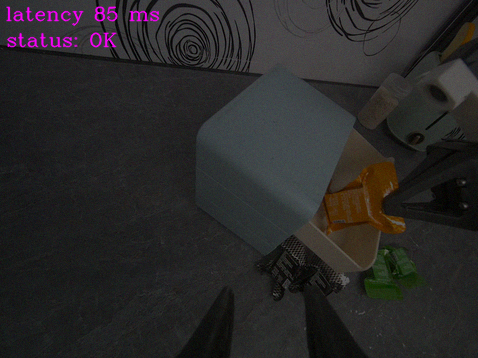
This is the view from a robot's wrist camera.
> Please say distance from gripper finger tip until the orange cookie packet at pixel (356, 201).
5.8 inches
